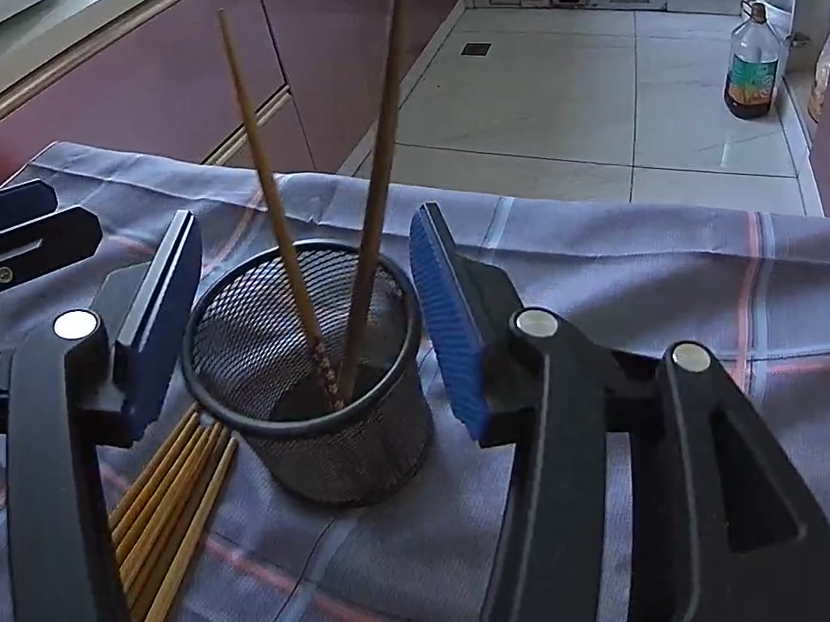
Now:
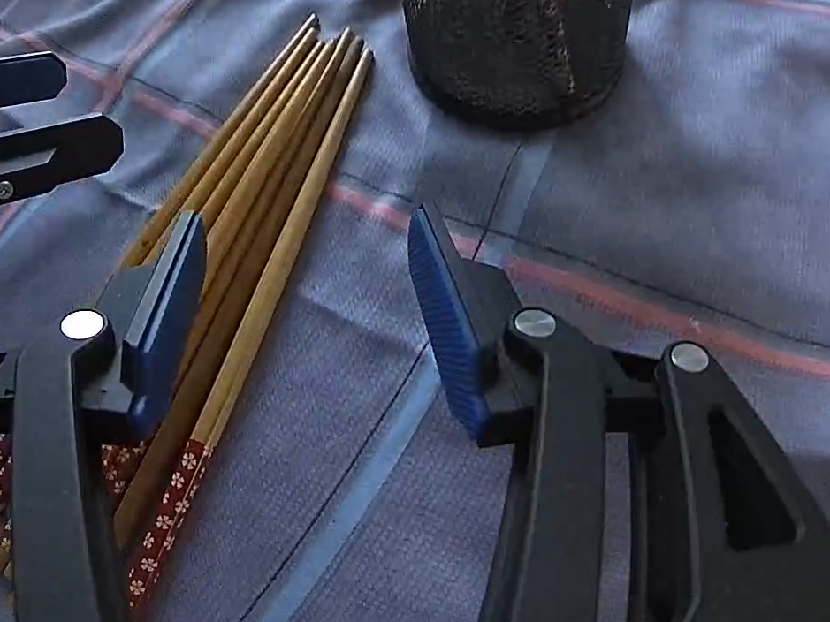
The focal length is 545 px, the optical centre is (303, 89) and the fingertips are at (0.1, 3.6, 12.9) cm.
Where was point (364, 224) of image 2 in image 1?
[224, 566]
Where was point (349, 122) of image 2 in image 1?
[218, 492]
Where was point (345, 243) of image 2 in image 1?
[212, 576]
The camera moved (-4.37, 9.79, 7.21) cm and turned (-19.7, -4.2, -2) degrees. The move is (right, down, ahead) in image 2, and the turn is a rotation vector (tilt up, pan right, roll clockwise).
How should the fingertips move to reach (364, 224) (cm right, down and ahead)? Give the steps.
Match in image 1: (224, 566)
Lens distortion: too large to triangulate
Depth by eye ~ 15.6 cm
Right of the camera = (x - centre x) * depth / focal length = (364 - 303) * 15.6 / 545 = 1.7 cm
Down from the camera = (y - centre y) * depth / focal length = (224 - 89) * 15.6 / 545 = 3.9 cm
Offset = (right, down, depth) - fingertips = (1.7, 3.9, 15.6) - (0.1, 3.6, 12.9) = (1.6, 0.3, 2.7) cm
Is that point where the fingertips would close? no
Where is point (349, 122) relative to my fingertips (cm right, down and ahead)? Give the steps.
Match in image 1: (218, 492)
Lens distortion: too large to triangulate
Depth by eye ~ 18.4 cm
Right of the camera = (x - centre x) * depth / focal length = (349 - 303) * 18.4 / 545 = 1.6 cm
Down from the camera = (y - centre y) * depth / focal length = (122 - 89) * 18.4 / 545 = 1.1 cm
Offset = (right, down, depth) - fingertips = (1.6, 1.1, 18.4) - (0.1, 3.6, 12.9) = (1.5, -2.5, 5.5) cm
Is that point where the fingertips would close? no
